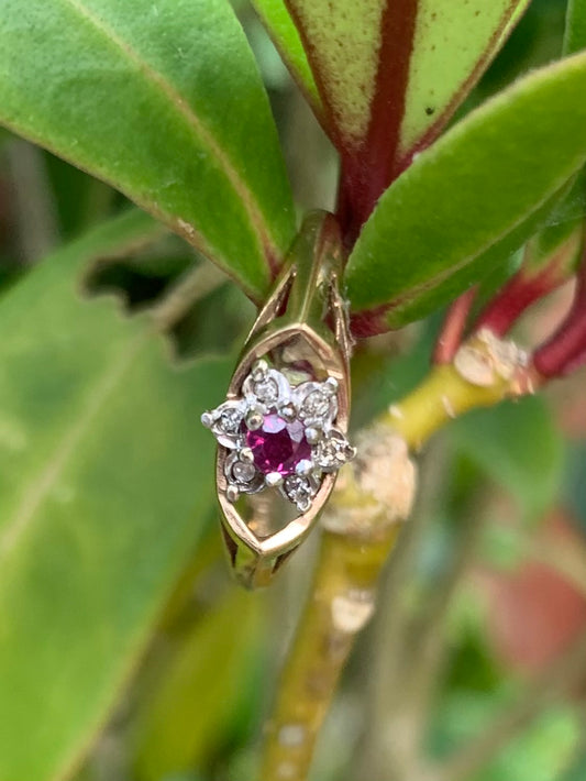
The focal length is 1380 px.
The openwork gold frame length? 1.9cm
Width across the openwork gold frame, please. 0.6cm
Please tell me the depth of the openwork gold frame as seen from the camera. 6.7cm
